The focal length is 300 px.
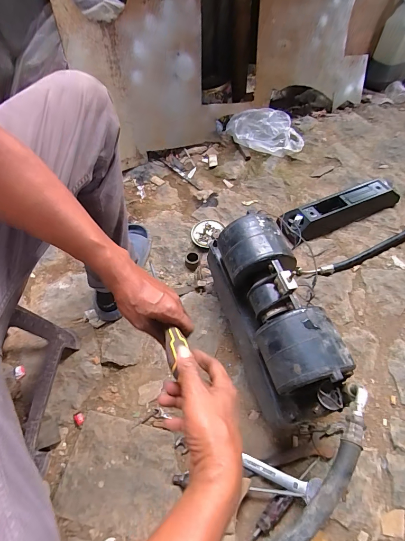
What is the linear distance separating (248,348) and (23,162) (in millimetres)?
471

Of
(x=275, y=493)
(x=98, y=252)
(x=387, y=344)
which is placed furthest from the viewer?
(x=387, y=344)

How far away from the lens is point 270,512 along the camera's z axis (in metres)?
0.564

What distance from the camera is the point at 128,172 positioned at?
42.30 inches

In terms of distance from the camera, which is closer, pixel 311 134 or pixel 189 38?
pixel 189 38

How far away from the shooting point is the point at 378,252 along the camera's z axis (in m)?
0.879

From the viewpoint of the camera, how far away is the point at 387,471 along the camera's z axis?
599mm

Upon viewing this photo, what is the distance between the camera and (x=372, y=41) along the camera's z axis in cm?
129.7

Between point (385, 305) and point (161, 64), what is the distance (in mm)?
959

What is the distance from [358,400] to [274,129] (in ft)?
3.209

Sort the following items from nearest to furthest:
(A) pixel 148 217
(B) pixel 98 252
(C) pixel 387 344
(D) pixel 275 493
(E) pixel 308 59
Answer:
(B) pixel 98 252, (D) pixel 275 493, (C) pixel 387 344, (A) pixel 148 217, (E) pixel 308 59

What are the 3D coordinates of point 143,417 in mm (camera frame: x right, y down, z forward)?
(-129, 318, 665)

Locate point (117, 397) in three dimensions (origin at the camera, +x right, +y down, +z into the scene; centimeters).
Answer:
(-19.2, 28.5, 68.9)

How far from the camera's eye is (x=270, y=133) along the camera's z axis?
43.91 inches

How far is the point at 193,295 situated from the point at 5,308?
1.646 ft

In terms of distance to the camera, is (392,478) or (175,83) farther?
(175,83)

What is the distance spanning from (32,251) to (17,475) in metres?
0.249

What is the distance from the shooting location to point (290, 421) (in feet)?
1.658

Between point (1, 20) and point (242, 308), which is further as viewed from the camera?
point (1, 20)

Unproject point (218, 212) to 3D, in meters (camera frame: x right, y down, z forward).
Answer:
(0.049, -0.187, 0.976)

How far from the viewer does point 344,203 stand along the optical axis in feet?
2.970

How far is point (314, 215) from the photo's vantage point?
0.894 m

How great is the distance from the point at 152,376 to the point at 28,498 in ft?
1.377
